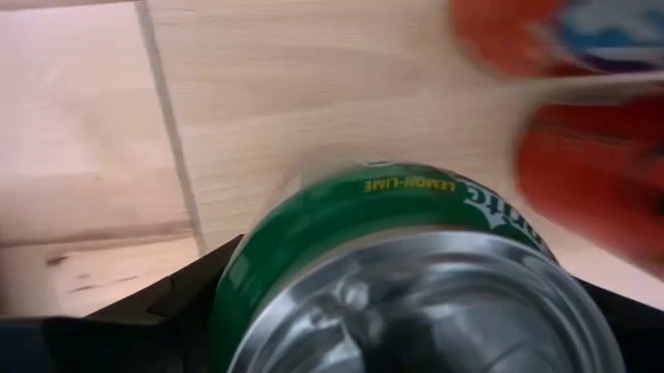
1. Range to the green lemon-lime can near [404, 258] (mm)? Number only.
54
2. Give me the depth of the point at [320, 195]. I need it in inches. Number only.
2.7
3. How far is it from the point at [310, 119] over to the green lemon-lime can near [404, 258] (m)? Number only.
0.116
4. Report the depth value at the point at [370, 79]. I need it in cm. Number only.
15.6
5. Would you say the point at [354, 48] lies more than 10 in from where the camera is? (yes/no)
no
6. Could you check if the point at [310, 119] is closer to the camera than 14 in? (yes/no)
yes
